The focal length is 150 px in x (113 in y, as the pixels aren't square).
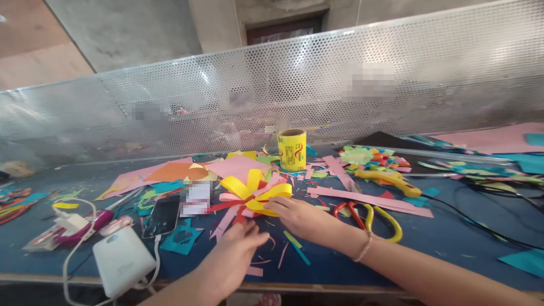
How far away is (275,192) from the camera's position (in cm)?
34.6

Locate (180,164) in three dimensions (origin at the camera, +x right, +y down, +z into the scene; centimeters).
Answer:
(-41.6, 7.2, 61.6)

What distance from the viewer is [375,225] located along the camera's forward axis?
325 mm

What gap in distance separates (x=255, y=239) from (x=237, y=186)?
0.628 ft

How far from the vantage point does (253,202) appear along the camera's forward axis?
1.115 ft

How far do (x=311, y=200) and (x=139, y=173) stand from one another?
0.71 meters

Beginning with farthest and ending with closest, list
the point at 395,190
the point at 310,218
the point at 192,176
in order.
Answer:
the point at 192,176 > the point at 395,190 > the point at 310,218

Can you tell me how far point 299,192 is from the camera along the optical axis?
422 mm

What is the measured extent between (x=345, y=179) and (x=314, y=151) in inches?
8.79

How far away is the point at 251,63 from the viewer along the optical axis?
2617 mm

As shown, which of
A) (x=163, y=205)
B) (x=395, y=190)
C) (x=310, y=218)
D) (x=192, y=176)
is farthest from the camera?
(x=192, y=176)

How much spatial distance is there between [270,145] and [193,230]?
23.56 inches

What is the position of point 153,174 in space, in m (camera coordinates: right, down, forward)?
(-0.498, 0.118, 0.546)

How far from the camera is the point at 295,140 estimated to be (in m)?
0.46

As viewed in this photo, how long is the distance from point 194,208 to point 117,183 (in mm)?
457

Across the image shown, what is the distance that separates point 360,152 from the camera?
55.2 cm

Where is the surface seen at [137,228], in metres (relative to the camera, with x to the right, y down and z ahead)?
(-0.321, 0.243, 0.296)

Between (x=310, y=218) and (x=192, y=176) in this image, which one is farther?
(x=192, y=176)

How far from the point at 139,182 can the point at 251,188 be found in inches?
18.32

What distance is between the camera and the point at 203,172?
53.1cm

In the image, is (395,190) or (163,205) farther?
(395,190)

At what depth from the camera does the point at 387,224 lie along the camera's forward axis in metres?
0.33

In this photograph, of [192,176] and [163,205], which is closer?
[163,205]
